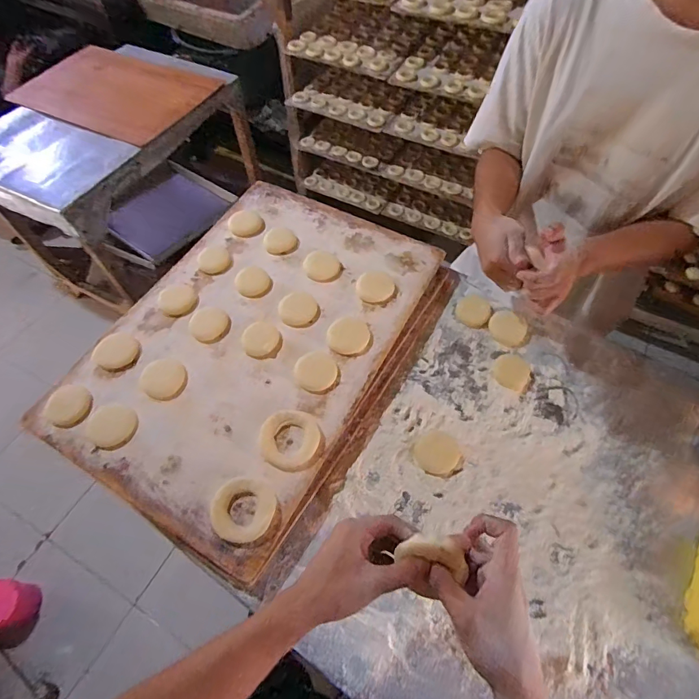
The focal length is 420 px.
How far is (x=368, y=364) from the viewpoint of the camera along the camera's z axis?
2.114ft

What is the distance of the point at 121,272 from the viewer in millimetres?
1948

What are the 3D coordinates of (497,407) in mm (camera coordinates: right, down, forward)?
(231, 91, 651)

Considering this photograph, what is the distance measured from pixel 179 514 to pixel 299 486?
160mm

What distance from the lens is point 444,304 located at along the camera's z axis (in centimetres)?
75.4

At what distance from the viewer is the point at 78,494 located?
151.4 cm

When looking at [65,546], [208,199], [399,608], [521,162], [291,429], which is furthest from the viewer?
[208,199]

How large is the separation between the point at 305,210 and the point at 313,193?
4.327 ft

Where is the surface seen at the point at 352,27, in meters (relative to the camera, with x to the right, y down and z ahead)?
(0.012, -1.211, 1.569)

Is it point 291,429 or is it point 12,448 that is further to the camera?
point 12,448

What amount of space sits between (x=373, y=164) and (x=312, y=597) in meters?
1.724

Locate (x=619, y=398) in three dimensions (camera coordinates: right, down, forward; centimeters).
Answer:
(42.4, 7.7, 65.5)

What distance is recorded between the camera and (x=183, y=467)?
1.887 ft

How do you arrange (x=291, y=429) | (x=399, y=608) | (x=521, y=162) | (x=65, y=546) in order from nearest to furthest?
1. (x=399, y=608)
2. (x=291, y=429)
3. (x=521, y=162)
4. (x=65, y=546)

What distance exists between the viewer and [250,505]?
0.544m

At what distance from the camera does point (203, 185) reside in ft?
6.509

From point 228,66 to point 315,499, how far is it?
6.434 feet

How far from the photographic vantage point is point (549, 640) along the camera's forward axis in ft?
1.626

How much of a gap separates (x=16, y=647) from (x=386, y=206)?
206.5 centimetres

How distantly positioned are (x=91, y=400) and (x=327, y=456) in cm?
37.2

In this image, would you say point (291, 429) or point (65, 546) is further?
point (65, 546)

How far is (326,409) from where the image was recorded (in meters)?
0.615
